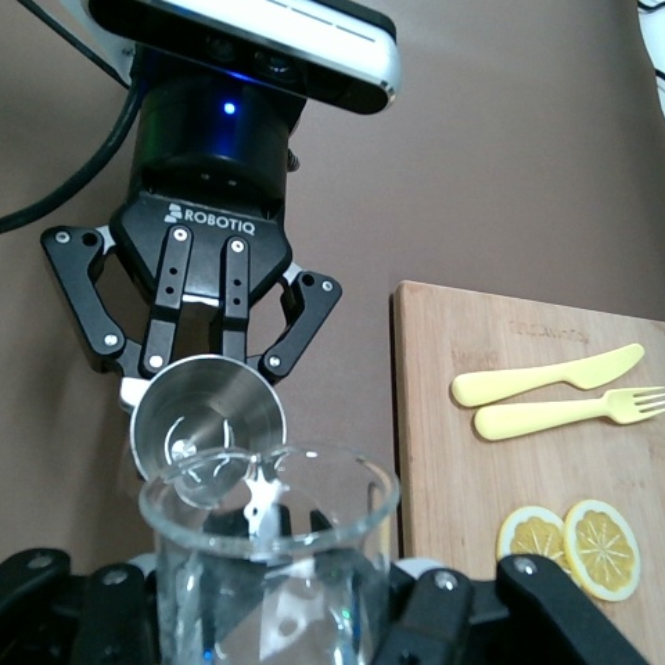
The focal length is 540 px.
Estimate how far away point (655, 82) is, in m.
0.62
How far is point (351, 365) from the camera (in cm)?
36.1
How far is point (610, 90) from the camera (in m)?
0.58
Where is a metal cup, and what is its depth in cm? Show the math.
Location: (204, 402)
Edges: (130, 427), (274, 392)
Size in pixels = √((274 − 130)² + (427 − 392)²) = 148 px
Actual size ≈ 4.7 cm
Depth = focal length × actual size ÷ size in pixels = 540 × 4.7 ÷ 148 = 17.1 cm
